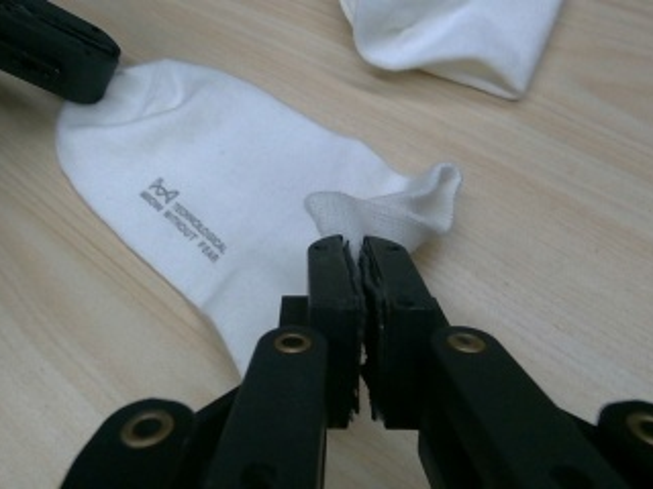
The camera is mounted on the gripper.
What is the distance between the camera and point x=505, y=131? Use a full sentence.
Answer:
From the viewpoint of this photo, point x=505, y=131 is 6.6 inches away.
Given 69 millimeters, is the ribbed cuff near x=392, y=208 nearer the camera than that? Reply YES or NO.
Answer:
NO.
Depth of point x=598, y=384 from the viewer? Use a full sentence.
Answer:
Point x=598, y=384 sits 4.9 inches from the camera.
